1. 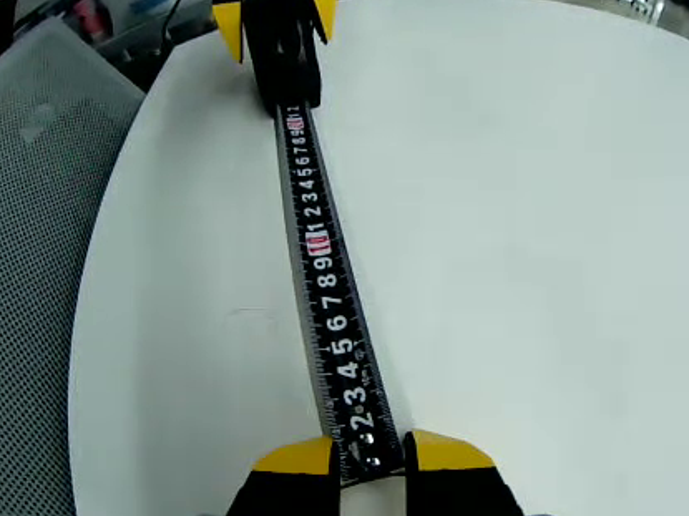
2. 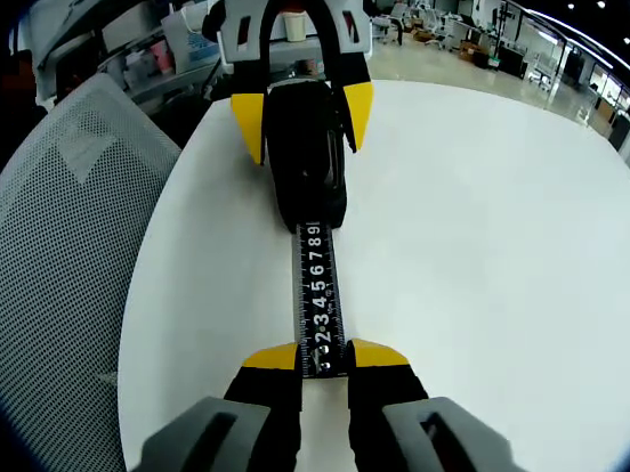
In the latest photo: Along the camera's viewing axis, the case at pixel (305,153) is 13.1 cm out.
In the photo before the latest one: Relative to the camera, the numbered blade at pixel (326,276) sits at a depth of 15.6 cm.
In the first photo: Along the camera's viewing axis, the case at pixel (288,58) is 20.2 cm out.
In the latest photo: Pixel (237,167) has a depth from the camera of 22.0 cm.
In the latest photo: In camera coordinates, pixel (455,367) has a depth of 10.9 cm.
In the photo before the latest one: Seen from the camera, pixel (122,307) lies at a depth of 17.1 cm.
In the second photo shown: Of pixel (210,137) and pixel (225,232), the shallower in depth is pixel (225,232).
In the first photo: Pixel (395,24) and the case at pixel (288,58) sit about 19.4 cm from each other.
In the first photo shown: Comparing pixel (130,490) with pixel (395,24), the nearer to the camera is pixel (130,490).
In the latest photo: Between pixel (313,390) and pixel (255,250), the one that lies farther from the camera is pixel (255,250).
